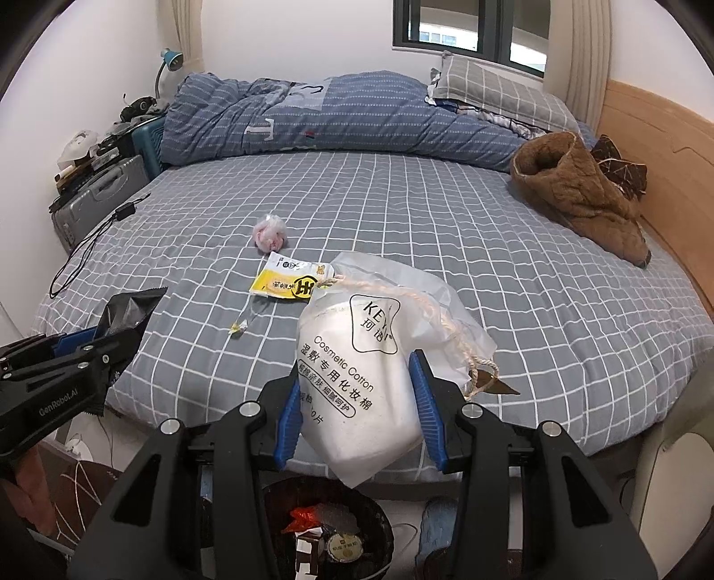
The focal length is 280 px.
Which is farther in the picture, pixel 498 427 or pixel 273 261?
pixel 273 261

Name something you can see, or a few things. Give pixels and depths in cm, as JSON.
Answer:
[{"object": "trash bin", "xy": [328, 527], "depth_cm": 45.6}, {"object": "white cotton-pad bag", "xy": [357, 384], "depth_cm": 9.7}]

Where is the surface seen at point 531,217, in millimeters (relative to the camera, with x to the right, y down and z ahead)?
(434, -189, 599)

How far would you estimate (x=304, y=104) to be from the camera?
2.636 ft

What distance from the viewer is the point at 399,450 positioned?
95 millimetres

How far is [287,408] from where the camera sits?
7.8 cm

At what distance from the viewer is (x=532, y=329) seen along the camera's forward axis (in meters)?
0.342

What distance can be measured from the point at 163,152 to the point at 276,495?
1.234m

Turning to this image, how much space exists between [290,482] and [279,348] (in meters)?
0.299

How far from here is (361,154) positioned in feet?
2.944

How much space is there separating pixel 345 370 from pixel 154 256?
0.558 m

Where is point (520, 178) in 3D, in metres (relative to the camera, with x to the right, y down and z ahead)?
(0.438, -0.316, 0.636)

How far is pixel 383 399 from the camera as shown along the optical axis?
97mm

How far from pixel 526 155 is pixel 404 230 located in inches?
18.89

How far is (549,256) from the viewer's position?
463 millimetres

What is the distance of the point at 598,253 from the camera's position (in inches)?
18.91

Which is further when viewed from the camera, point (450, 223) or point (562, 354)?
point (450, 223)

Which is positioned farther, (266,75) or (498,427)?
(266,75)
